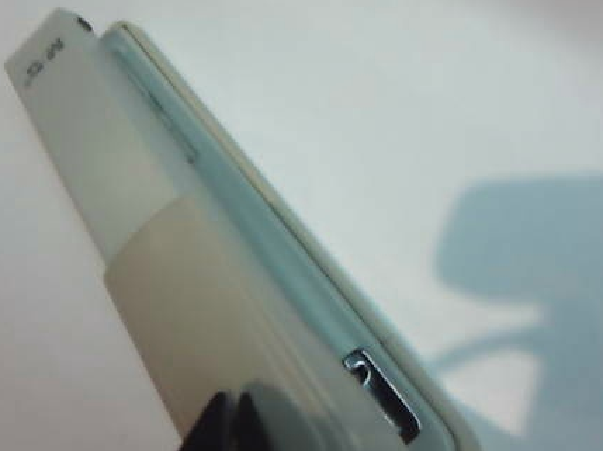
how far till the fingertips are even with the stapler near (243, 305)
19 mm
